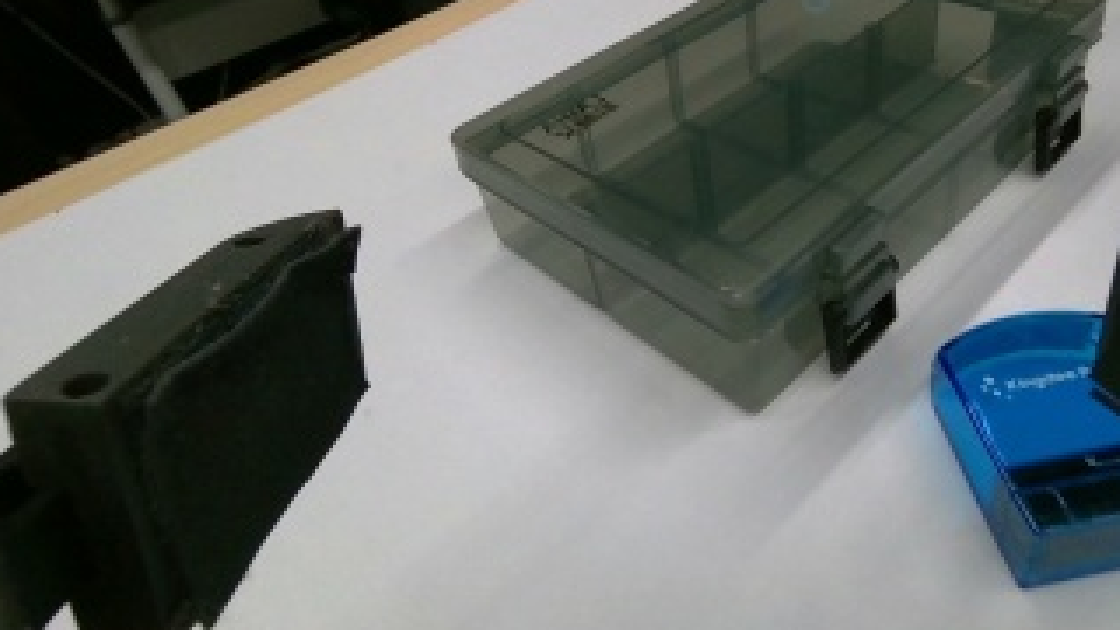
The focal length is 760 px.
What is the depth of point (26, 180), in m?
1.557
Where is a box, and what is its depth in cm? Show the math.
Location: (729, 173)
Opposite edges: (572, 289), (1105, 11)
Span in pixels = √((1105 − 572)² + (289 − 11)²) = 601 px
Physical span ≈ 20.7 cm
Distance from the camera = focal length × physical span ÷ span in pixels = 760 × 20.7 ÷ 601 = 26.2 cm
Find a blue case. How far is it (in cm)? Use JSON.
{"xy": [1090, 505], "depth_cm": 15.1}
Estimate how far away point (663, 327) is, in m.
0.216
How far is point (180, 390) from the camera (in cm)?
6.0
